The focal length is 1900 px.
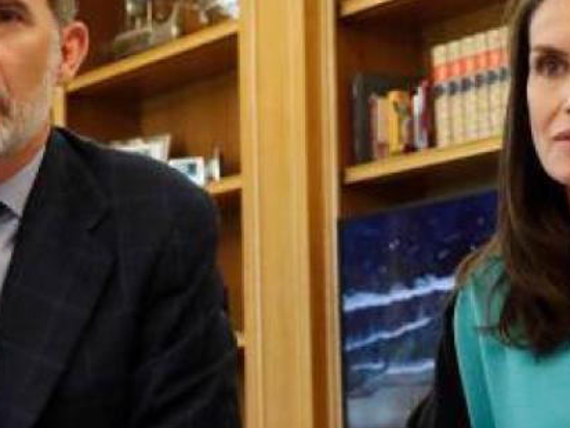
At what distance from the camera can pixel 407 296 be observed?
15.2 ft

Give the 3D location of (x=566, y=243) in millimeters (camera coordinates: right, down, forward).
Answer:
(287, 30, 1985)

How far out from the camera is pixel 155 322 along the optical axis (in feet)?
6.72

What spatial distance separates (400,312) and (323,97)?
643 millimetres

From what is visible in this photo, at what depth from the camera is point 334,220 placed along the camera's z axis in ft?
16.0

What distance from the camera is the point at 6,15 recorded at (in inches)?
84.5

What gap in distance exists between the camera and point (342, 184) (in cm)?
492

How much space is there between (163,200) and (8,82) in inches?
8.6

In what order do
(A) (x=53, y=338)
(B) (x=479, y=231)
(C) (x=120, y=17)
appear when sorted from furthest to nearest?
(C) (x=120, y=17) → (B) (x=479, y=231) → (A) (x=53, y=338)

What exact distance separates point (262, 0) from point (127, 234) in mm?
3083

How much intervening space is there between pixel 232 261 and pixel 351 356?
3.42 feet

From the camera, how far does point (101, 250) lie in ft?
6.75

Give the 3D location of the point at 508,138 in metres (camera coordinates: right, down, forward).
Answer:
(0.23, -0.08, 2.03)

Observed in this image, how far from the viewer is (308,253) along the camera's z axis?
16.0ft

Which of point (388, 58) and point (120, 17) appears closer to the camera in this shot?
point (388, 58)

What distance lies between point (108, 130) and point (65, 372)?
13.8ft

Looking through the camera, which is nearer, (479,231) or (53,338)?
(53,338)

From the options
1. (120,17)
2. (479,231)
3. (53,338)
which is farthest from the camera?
(120,17)

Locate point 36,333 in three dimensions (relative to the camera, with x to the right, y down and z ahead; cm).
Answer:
(-26, 13, 198)

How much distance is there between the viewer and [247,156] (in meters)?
5.14

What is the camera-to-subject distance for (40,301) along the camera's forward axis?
201 cm

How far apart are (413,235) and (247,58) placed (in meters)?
0.81
